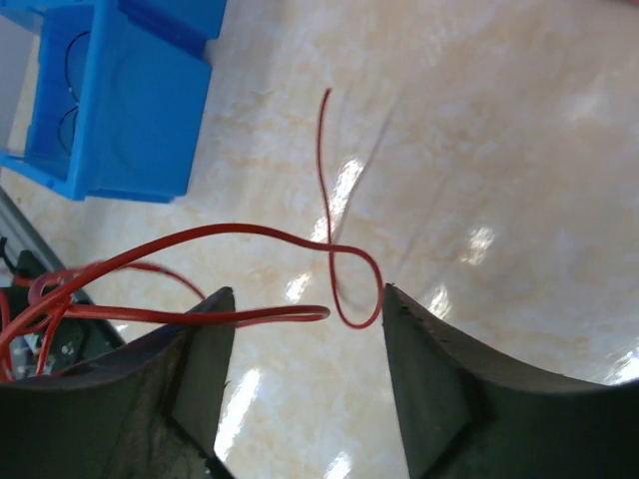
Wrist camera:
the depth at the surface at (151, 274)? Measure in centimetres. 41.5 centimeters.
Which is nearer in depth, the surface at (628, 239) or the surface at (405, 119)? The surface at (628, 239).
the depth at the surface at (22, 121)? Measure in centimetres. 58.4 centimeters.
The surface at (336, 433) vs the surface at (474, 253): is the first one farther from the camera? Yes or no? Yes.
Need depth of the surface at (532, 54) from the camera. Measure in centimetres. 22.9 centimeters.
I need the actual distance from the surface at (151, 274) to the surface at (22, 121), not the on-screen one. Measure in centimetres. 38.6 centimeters.
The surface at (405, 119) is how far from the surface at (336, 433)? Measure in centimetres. 23.6 centimeters.
